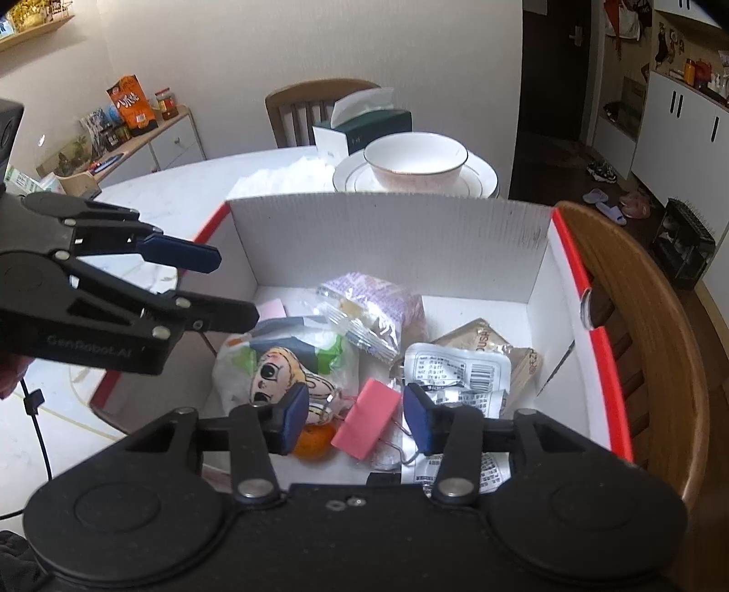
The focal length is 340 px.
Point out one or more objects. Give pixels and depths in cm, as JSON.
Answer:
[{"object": "purple snack pack", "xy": [378, 301], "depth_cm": 22.5}, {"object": "silver barcode packet", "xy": [456, 369], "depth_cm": 20.5}, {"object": "cartoon-face pouch", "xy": [283, 369], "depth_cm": 20.5}, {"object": "brown packet", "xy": [497, 342], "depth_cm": 21.6}, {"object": "pink binder clip", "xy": [365, 424], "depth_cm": 20.5}, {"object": "green tissue box", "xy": [365, 128], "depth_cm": 45.8}]

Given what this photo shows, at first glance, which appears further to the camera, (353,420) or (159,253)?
(353,420)

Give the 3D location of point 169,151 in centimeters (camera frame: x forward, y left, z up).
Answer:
(103.3, 70.3, 59.8)

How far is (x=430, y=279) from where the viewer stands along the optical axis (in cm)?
29.8

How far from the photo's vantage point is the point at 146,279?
15.48 inches

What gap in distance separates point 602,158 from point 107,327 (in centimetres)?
304.7

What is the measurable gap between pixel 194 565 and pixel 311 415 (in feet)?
0.553

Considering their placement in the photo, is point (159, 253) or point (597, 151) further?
point (597, 151)

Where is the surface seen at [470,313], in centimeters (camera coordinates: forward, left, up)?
(29.5, -10.3, -0.2)

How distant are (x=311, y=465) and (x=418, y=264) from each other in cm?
18.4

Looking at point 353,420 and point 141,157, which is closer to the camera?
point 353,420

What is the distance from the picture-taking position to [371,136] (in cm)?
47.3

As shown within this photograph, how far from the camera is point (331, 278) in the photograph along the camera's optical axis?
1.051ft

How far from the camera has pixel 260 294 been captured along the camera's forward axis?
34.0 centimetres

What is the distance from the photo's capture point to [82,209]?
0.142 metres

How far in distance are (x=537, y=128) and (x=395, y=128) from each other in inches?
102.04

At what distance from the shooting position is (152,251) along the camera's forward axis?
168mm

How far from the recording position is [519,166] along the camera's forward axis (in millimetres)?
1964
